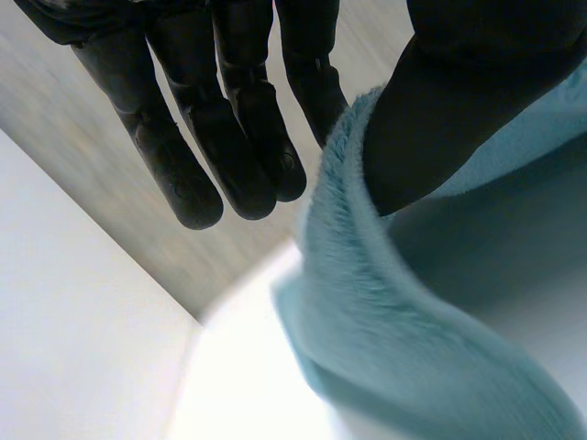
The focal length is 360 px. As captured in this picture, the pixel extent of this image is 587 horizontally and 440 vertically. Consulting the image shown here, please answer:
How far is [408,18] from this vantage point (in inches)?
24.86

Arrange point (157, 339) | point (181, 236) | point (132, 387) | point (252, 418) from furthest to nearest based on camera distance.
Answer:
point (181, 236), point (157, 339), point (132, 387), point (252, 418)

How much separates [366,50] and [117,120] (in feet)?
1.466

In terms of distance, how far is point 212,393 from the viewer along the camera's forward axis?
421 mm

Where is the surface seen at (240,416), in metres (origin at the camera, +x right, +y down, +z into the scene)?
(-0.052, 0.189, 0.349)

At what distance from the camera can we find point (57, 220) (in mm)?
543

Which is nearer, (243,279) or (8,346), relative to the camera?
(8,346)

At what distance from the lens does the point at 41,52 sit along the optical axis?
1.873ft

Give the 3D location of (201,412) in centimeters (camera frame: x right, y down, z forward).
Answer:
(-10.6, 21.6, 40.6)

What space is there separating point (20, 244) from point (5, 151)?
0.201 meters

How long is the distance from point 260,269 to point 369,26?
476 millimetres

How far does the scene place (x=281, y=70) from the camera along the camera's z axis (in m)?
0.620

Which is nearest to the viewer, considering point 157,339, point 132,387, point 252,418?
point 252,418

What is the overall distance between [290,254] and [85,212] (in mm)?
366

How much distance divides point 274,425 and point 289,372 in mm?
55

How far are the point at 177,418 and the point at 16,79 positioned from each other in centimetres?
57.7

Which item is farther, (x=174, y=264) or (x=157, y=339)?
(x=174, y=264)

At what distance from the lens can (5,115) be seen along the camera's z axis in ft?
1.912

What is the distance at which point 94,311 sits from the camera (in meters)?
0.478

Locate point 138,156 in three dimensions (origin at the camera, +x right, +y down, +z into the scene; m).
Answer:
(-0.270, -0.116, 0.622)

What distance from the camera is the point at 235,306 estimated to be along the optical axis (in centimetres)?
60.7

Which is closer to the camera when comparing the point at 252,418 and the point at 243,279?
the point at 252,418

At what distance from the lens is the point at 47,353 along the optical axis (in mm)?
385
